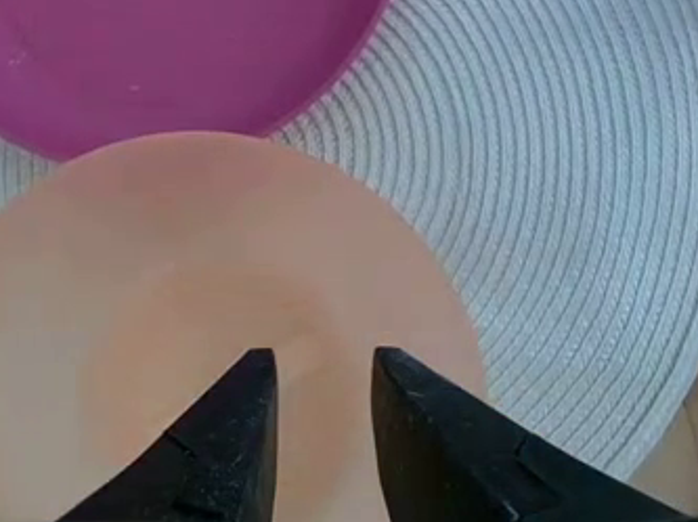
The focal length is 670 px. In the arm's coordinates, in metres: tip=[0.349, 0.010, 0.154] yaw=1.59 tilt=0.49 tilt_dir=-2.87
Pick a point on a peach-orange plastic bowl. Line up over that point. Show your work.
Peach-orange plastic bowl: pixel (198, 349)
Where the gripper would land: (359, 366)
Gap right in the image ~ -0.060 m
Gap up in the image ~ 0.006 m
Image right, in the arm's axes = (cos(yaw), sin(yaw)) = (cos(1.59), sin(1.59)) = (-0.019, 1.000)
Image up, in the arm's axes = (-sin(yaw), cos(yaw)) = (-1.000, -0.019)
Move = gap right * image right + gap up * image up = -0.060 * (-0.019, 1.000) + 0.006 * (-1.000, -0.019) = (-0.005, -0.060) m
Target = tip + move = (0.349, 0.010) + (-0.005, -0.060) = (0.344, -0.050) m
Distance to move = sqrt((-0.005)**2 + (-0.060)**2) = 0.060 m
Lined up already (within 0.02 m)? 0.060 >= 0.02, so no
